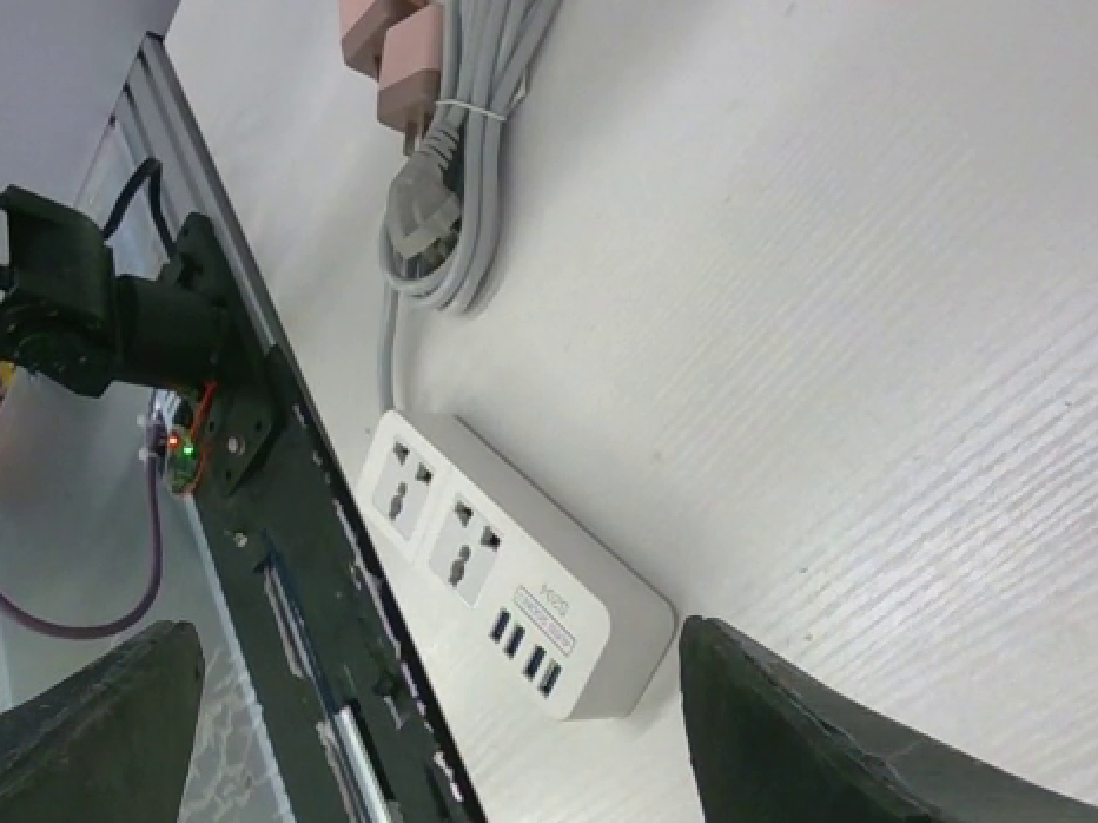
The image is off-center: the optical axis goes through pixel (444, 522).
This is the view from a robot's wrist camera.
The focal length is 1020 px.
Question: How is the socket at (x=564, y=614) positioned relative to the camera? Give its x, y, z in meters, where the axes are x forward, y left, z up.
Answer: [0.346, -0.041, -0.031]

